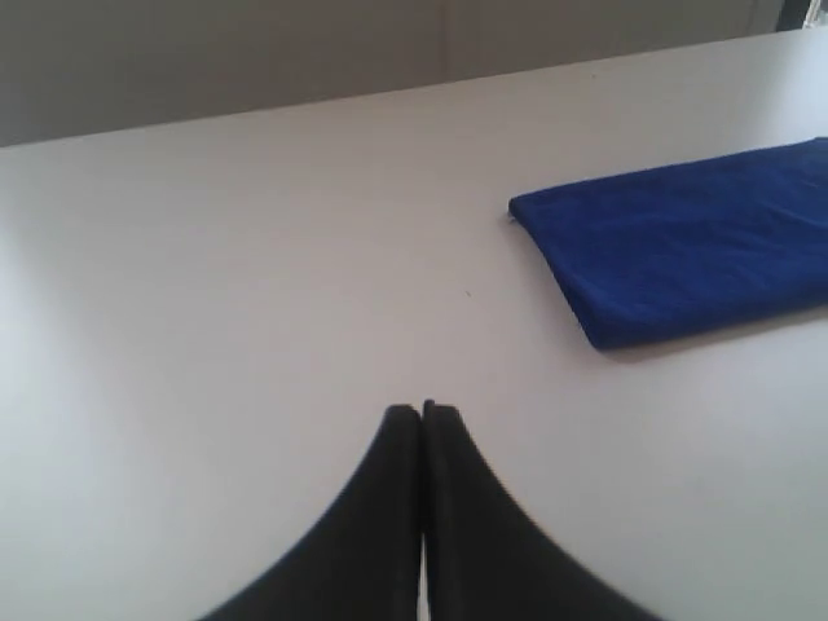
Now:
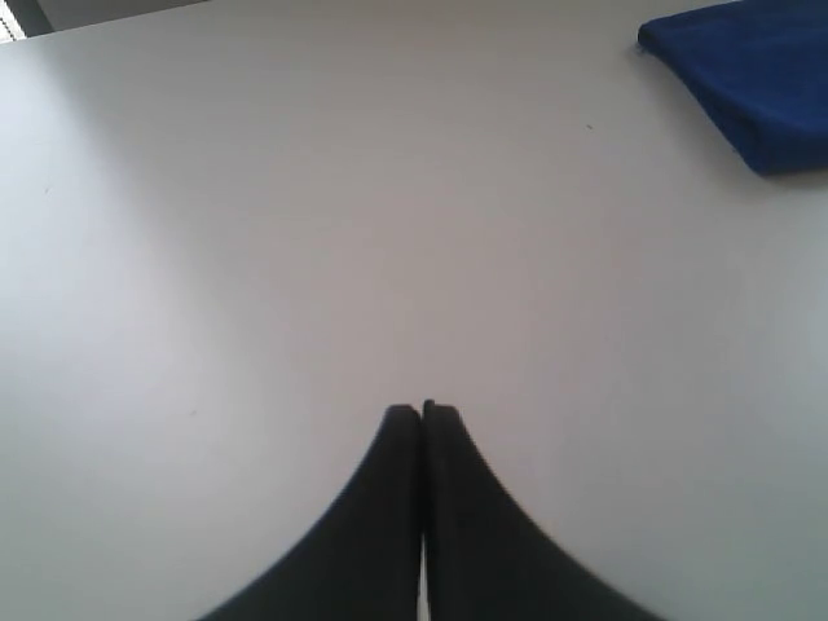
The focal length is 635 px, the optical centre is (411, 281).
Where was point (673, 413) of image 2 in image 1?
hidden
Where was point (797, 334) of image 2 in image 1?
[616, 498]
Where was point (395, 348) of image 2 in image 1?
[304, 514]
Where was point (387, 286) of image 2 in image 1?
[298, 451]
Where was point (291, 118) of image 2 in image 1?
[211, 267]
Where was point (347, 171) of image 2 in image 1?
[262, 328]
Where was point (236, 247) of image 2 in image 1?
[159, 408]
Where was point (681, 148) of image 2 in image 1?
[539, 317]
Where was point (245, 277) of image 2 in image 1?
[168, 441]
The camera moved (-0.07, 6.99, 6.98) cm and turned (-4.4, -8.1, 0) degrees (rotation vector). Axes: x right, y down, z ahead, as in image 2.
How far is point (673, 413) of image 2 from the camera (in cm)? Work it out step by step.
Match in image 1: hidden, so can't triangulate
Depth: about 25.2 cm
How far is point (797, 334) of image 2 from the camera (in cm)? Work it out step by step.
Match in image 1: (616, 498)
Lens distortion: small
With the camera's turn undone = (616, 498) rotated by (4.4, 8.1, 0) degrees = (714, 456)
Parallax in y = 456 - 334 = 122 px
Pixels from centre = 456 - 281 = 175 px
Depth = (focal length * move down - pixels from centre * move ahead) / parallax = (635 * 6.99 - 175 * 6.98) / 122 = (4438.65 - 1221.5) / 122 = 3217.15 / 122 = 26.4 cm
